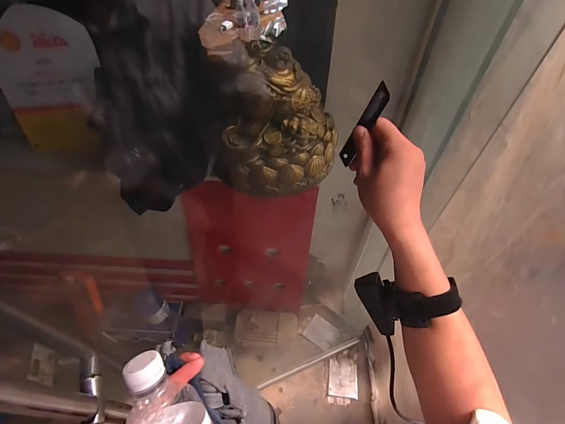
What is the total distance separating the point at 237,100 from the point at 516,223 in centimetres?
56.1

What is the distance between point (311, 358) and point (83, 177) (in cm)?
166.7

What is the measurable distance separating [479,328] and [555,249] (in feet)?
0.832

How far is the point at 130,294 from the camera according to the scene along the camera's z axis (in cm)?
157.7

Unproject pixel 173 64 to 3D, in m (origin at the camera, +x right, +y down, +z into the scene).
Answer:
(-0.209, -0.282, 0.584)

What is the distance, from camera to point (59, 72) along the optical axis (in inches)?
29.16

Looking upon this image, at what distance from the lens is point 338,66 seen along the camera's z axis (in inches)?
29.27

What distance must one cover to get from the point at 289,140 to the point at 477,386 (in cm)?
50.6

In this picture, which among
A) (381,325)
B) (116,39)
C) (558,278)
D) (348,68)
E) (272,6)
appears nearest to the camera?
(381,325)

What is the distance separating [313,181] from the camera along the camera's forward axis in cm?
70.9

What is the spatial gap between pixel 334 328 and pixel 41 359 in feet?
4.352

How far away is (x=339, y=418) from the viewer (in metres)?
1.342

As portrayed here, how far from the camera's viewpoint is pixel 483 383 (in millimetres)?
297

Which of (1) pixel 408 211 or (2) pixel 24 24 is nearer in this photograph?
(1) pixel 408 211

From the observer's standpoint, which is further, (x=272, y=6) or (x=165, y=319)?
(x=272, y=6)

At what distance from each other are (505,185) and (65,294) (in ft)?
5.504

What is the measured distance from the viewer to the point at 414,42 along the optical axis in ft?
2.231

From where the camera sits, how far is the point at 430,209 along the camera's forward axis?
873 millimetres

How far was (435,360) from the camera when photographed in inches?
12.22

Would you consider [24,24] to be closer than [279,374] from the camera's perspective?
Yes

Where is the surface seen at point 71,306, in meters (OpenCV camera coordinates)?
(-0.976, 0.439, 1.411)

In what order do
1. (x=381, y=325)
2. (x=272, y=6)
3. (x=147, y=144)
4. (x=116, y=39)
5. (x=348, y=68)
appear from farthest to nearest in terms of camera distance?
(x=272, y=6) → (x=348, y=68) → (x=147, y=144) → (x=116, y=39) → (x=381, y=325)

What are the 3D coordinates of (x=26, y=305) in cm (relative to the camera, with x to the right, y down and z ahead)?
(-116.5, 42.4, 138.8)
